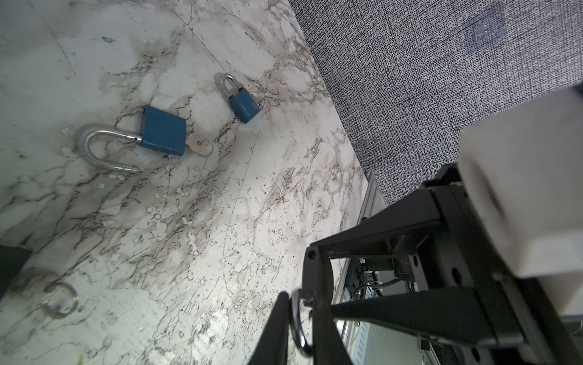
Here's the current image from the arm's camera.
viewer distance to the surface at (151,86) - 20 cm
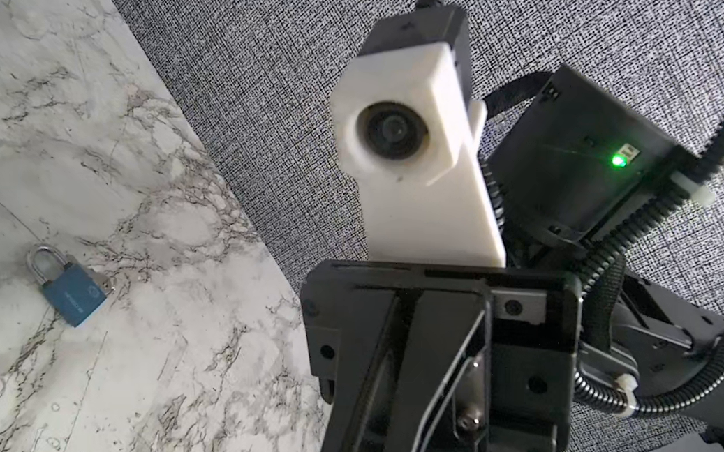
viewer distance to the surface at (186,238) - 50 cm
